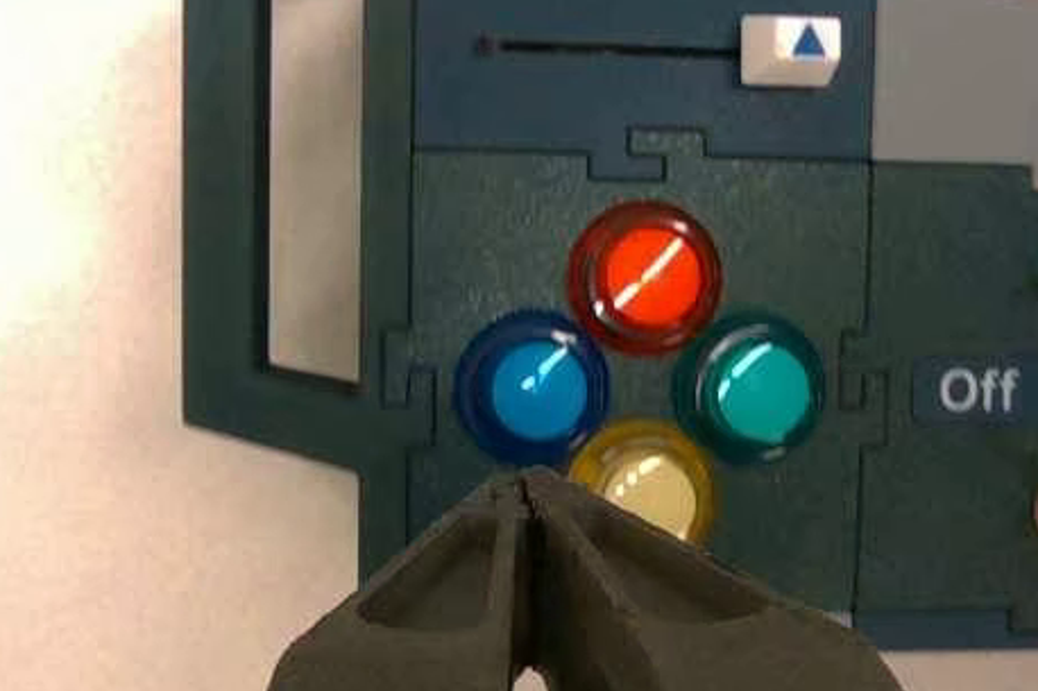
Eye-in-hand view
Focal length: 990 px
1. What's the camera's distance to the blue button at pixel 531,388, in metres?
0.200 metres.
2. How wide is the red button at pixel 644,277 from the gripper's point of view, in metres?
0.032 metres.
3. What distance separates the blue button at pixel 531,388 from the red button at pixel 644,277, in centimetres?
3.2 centimetres.
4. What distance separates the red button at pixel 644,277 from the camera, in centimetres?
20.0 centimetres.
